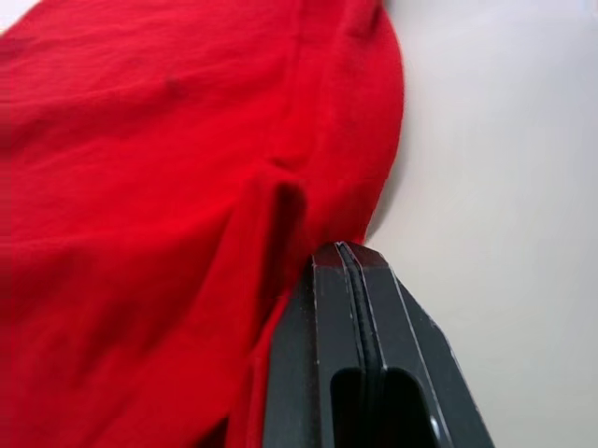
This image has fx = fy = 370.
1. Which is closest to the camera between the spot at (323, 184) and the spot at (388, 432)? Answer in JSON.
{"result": "spot at (388, 432)"}
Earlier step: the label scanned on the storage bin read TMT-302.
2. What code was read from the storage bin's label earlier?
The storage bin's label read TMT-302.
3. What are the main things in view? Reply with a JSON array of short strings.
["red cloth", "black gripper", "white surface"]
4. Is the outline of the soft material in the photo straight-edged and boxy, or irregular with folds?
Its outline is irregular, with soft folds and creases.
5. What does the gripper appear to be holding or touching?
A red piece of fabric
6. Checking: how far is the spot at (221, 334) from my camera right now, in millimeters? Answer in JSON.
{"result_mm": 84}
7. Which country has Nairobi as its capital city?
Nairobi is the capital of Kenya.
